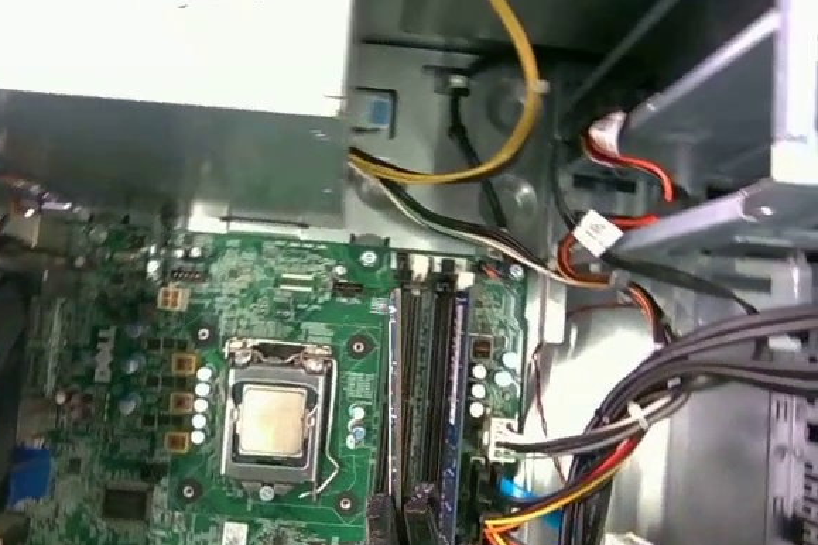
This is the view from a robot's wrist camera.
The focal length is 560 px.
Question: I need the width of the CPU socket. Use inches. Leave out the unit.
Answer: 1.8

Question: Guess the length of the CPU socket. Use inches. Leave out the unit.
Answer: 2.8

